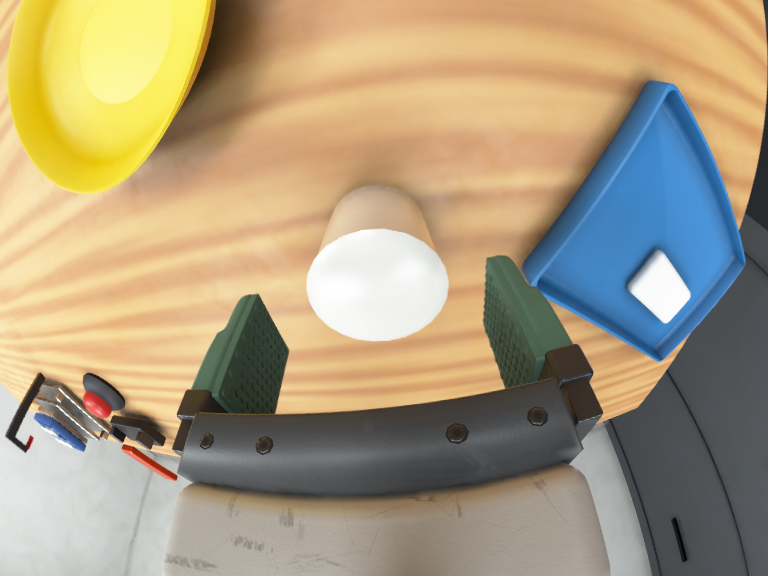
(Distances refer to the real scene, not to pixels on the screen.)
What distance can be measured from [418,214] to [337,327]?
3.51 inches

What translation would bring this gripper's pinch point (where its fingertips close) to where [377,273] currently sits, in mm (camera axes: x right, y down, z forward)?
(0, -17, 26)

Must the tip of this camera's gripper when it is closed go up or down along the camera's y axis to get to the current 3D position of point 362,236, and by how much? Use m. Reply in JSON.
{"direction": "up", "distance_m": 0.034}

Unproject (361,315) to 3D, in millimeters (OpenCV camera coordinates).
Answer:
(-13, 16, 175)

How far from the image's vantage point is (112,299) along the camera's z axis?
0.269m

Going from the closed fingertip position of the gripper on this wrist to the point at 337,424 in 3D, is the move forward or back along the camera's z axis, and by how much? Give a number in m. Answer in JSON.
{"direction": "back", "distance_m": 0.068}

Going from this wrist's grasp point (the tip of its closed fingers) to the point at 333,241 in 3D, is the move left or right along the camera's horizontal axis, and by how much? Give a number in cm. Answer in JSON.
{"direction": "left", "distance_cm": 2.2}

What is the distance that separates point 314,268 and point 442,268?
68 mm

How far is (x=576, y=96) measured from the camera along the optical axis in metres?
0.162

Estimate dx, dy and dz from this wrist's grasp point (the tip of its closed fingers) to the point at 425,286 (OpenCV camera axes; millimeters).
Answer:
(26, -10, 32)

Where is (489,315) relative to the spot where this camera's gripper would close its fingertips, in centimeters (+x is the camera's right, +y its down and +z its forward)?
(4.8, 0.2, -0.8)

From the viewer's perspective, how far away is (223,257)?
0.243 metres

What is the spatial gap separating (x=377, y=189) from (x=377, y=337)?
9.9cm

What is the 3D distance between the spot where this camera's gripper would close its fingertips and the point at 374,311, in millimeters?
43

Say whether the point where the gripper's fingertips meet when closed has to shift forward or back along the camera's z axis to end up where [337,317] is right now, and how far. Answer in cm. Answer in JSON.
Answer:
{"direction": "forward", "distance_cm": 4.5}

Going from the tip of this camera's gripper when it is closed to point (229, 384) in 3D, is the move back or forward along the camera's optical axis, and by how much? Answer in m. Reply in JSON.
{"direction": "back", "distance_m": 0.041}

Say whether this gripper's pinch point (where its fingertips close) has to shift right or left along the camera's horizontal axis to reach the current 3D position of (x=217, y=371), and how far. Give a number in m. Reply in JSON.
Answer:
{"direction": "left", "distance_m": 0.052}

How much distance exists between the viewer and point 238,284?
26.1cm

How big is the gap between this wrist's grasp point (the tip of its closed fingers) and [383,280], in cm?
3.2

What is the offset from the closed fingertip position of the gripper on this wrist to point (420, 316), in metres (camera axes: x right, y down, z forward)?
(0.025, 0.007, 0.046)
